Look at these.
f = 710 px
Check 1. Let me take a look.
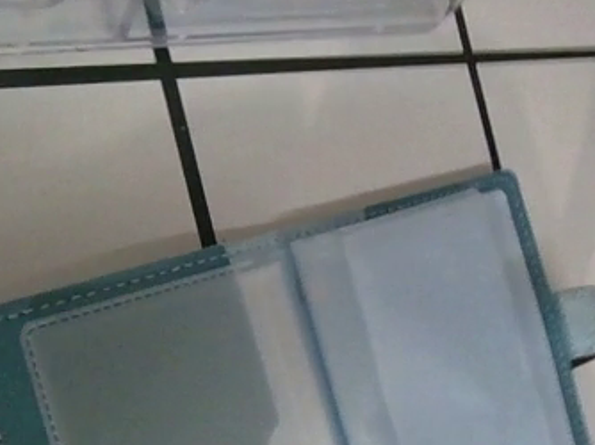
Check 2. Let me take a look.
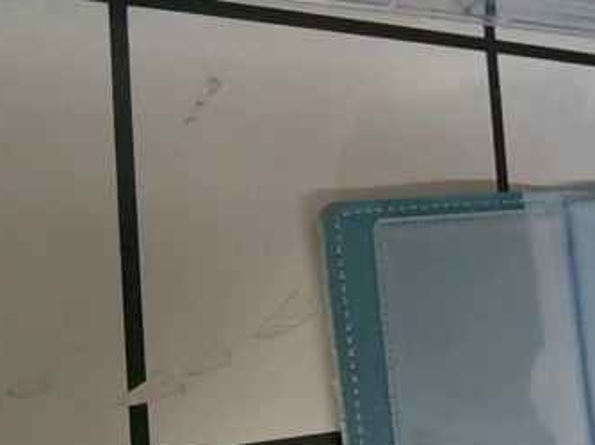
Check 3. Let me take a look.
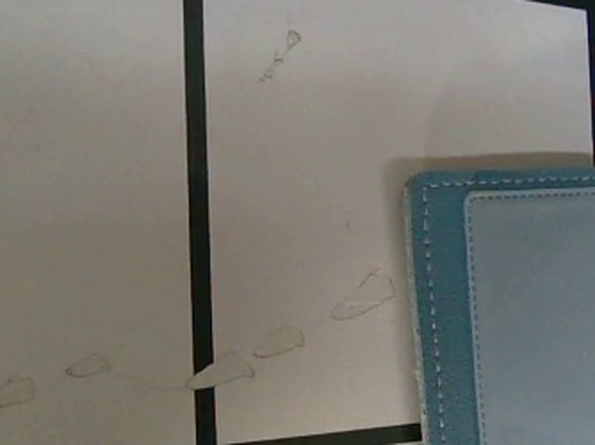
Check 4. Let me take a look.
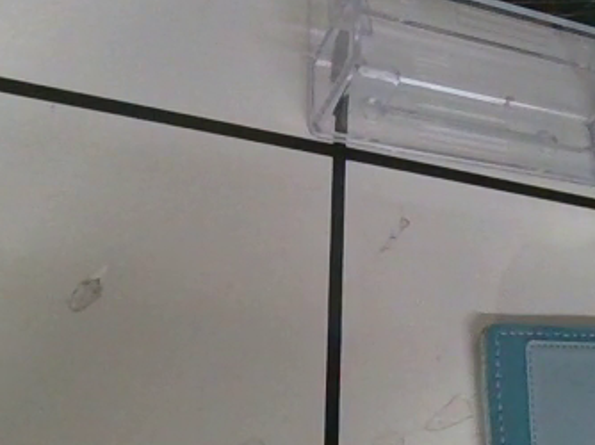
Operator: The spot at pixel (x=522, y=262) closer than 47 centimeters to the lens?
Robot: Yep
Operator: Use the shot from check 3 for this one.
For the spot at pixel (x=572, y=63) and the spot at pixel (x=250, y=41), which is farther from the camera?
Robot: The spot at pixel (x=572, y=63)
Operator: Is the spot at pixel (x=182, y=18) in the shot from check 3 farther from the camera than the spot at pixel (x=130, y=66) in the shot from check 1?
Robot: Nope
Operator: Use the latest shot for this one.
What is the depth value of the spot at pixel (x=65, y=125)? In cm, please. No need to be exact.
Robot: 17 centimeters
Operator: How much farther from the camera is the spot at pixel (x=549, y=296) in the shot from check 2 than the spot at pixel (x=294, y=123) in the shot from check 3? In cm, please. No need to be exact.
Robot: 3 centimeters
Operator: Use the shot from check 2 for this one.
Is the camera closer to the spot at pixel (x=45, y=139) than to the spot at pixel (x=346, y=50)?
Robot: Yep
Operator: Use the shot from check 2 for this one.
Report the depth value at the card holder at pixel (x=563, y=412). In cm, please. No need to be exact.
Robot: 18 centimeters
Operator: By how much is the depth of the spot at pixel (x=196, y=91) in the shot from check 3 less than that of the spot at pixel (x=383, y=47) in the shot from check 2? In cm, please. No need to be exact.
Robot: 4 centimeters
